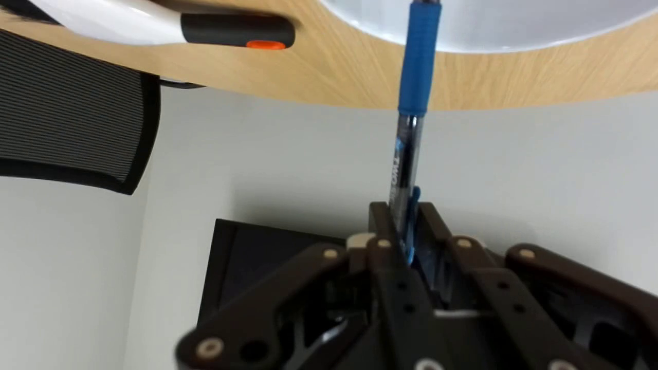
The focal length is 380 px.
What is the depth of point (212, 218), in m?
1.578
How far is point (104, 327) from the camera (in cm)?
155.3
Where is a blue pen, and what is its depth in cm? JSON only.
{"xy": [419, 29], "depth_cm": 13.0}
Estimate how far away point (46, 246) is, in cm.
129.2
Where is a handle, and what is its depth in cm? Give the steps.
Pixel: (234, 30)
Endpoints: (182, 28), (294, 33)
Apparent span = sqrt((294 - 182)^2 + (33 - 28)^2) = 112 px
True span ≈ 10.2 cm
Depth = focal length * true span / apparent span = 380 * 10.2 / 112 = 34.6 cm
